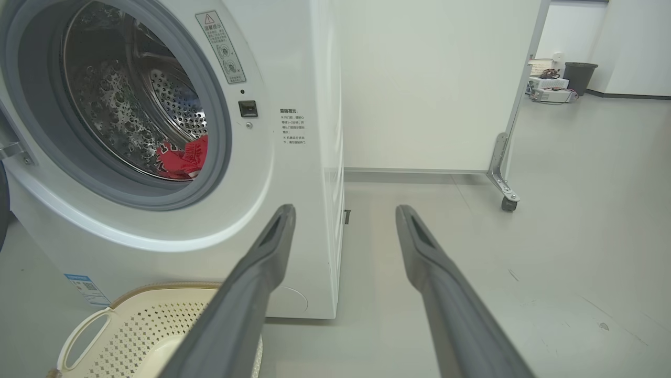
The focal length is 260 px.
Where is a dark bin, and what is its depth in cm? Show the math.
Position in the image: (579, 78)
Edges: (565, 70), (588, 81)
Span in pixels = √((588 − 565)² + (81 − 70)²) = 25 px
Actual span ≈ 22.2 cm
Distance = focal length × actual span ÷ span in pixels = 260 × 22.2 ÷ 25 = 230.9 cm
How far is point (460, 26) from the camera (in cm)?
72.1
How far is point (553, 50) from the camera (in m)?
2.270
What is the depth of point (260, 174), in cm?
36.9
